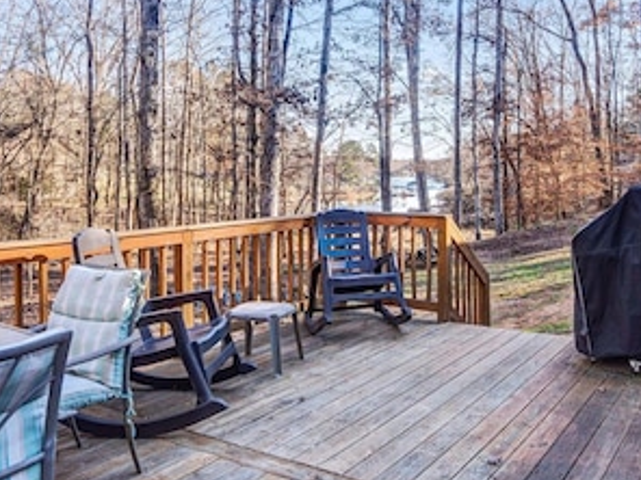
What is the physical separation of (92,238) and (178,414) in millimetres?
1197

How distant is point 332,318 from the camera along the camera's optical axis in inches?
225

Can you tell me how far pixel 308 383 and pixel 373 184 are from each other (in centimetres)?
1515

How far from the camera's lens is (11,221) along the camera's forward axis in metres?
14.4

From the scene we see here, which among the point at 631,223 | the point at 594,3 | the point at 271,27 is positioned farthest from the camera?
the point at 594,3

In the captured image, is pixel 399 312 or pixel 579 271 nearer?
pixel 579 271

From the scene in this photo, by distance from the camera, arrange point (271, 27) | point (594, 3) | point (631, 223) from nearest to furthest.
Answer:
1. point (631, 223)
2. point (271, 27)
3. point (594, 3)

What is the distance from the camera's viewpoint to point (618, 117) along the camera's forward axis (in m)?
16.4

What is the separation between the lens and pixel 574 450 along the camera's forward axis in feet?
10.1

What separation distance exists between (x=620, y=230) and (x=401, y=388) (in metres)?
1.82

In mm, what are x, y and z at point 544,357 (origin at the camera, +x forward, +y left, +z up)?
(4535, -1668, -863)

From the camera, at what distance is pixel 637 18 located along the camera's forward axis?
1503 centimetres

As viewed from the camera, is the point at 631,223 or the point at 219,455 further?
the point at 631,223

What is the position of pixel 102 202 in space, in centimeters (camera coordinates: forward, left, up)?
(1684, 537, 106)

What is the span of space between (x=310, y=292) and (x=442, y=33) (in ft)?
34.7

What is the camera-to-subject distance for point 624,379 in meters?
3.99

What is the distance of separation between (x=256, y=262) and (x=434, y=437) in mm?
2595

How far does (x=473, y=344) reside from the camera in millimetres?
4963

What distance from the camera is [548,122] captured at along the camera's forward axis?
684 inches

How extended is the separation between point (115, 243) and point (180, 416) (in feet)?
3.97

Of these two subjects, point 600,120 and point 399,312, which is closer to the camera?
point 399,312

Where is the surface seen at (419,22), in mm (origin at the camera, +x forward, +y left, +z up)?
(13221, -2197, 4829)

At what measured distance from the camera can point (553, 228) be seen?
15.2 m
